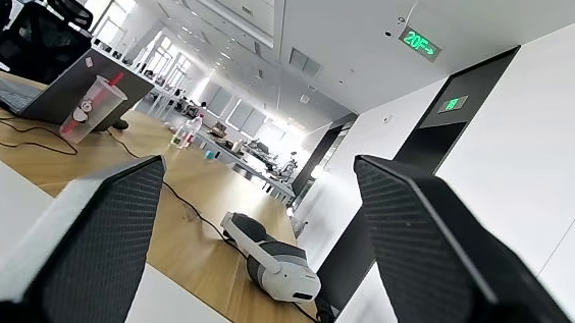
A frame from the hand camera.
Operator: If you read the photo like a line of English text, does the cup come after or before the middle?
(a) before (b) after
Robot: (a)
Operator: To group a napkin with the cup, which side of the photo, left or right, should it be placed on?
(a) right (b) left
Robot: (b)
